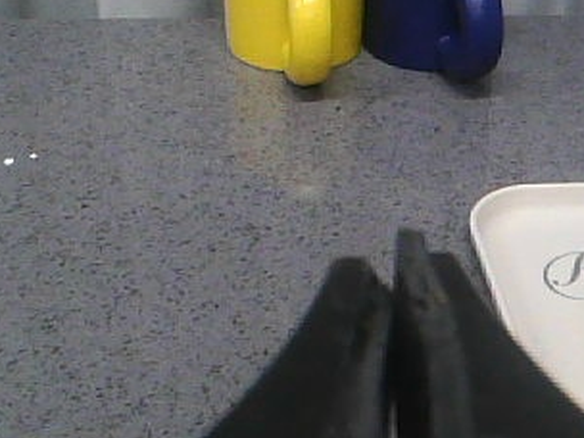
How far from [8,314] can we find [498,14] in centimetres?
29.9

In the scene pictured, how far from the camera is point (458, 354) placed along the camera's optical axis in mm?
92

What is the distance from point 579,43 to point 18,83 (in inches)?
14.10

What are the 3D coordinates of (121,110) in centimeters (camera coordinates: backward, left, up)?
(-53.8, 9.5, 6.1)

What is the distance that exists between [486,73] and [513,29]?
0.103 m

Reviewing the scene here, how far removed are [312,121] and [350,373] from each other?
17.29 inches

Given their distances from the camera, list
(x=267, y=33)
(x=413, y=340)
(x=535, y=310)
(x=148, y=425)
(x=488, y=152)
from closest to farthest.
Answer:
(x=413, y=340), (x=148, y=425), (x=535, y=310), (x=488, y=152), (x=267, y=33)

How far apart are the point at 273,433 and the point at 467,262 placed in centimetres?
34.6

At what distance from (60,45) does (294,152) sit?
0.203 m

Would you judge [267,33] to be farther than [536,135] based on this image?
Yes

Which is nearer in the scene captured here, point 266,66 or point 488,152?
point 488,152

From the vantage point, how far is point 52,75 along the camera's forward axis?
0.576m

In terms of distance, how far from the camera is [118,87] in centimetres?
56.3

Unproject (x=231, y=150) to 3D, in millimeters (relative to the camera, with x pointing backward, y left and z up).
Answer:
(-501, 32, 36)

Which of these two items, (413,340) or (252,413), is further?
(413,340)

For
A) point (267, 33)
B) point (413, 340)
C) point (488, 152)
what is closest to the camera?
point (413, 340)

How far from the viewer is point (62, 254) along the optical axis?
1.402 ft

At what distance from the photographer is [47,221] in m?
0.448

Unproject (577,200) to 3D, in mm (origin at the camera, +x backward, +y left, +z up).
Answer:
(-444, -137, 8)

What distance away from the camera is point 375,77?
571 mm

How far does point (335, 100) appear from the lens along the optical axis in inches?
21.54

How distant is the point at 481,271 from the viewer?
1.346 feet

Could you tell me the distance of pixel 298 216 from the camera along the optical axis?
1.474 feet
